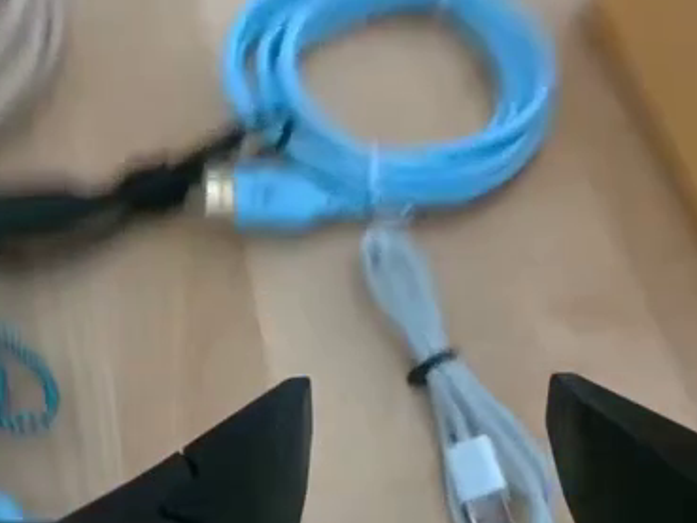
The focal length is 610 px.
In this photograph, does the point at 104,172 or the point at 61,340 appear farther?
the point at 104,172

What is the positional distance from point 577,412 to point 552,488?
11.4 cm

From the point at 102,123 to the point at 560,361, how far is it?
193 mm

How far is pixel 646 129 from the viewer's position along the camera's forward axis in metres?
0.266

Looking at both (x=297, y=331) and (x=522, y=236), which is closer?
(x=297, y=331)

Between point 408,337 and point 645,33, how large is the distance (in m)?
0.165

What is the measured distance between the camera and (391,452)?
191 millimetres

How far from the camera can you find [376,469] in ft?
0.616

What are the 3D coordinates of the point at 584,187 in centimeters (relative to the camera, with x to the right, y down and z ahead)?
(9.6, -3.0, 24.8)

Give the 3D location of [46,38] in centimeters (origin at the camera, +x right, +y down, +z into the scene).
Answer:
(-12.4, -9.1, 25.9)

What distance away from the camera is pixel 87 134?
0.238 metres

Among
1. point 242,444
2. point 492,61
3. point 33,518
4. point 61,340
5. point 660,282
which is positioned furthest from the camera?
point 492,61

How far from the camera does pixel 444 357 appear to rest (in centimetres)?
19.2

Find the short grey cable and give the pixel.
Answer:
(444, 423)

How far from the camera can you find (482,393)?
0.185m

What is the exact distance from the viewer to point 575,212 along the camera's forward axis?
24.2cm

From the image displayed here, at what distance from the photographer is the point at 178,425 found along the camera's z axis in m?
0.189

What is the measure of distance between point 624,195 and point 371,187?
0.109m
